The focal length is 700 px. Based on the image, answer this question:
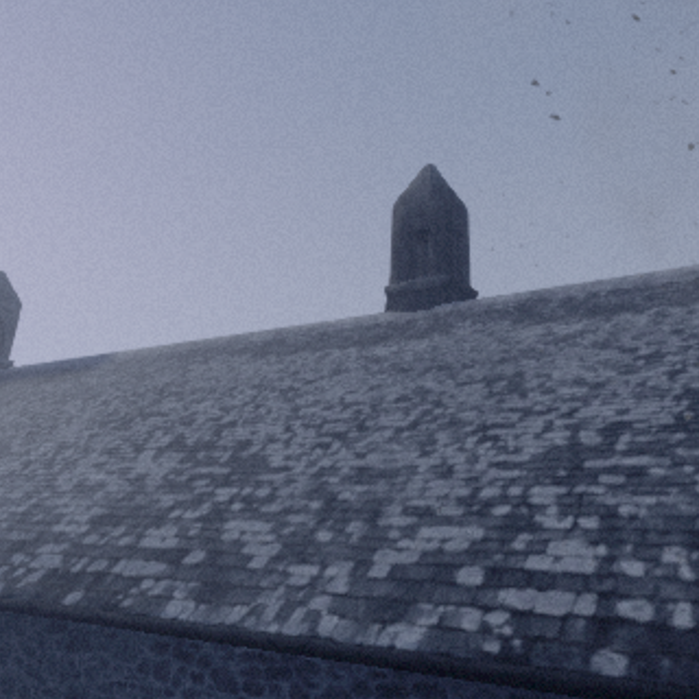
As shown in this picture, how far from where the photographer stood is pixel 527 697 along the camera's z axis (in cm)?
735

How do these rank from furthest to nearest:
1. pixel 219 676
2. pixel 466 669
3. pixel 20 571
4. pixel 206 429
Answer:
pixel 206 429 → pixel 20 571 → pixel 219 676 → pixel 466 669

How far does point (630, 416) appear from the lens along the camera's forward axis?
10148 millimetres

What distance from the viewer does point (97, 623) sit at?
10747 millimetres

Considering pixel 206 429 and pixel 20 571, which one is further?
pixel 206 429

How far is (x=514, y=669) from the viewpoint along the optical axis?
7.26m

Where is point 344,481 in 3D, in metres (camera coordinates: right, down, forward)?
(-0.06, 2.00, 11.50)

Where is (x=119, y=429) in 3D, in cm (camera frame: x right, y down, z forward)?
(-531, 173, 1696)

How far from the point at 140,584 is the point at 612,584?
6723mm

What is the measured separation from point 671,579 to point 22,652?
9573mm

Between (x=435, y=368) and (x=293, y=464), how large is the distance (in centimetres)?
349

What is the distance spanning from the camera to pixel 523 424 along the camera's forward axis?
1103cm

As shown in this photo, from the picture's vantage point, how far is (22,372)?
25.1 m

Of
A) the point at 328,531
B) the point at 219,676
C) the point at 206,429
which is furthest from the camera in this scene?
the point at 206,429

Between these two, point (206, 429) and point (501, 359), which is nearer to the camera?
point (501, 359)

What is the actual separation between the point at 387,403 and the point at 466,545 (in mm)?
4689

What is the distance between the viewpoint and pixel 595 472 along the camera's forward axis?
9.32 meters

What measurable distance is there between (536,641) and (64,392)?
17.2m

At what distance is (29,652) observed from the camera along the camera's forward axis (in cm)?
1168

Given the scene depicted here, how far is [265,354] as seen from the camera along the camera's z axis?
60.1 ft

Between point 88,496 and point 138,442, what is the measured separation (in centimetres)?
184

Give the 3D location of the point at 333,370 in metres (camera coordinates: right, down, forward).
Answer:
(-0.33, 0.37, 15.85)
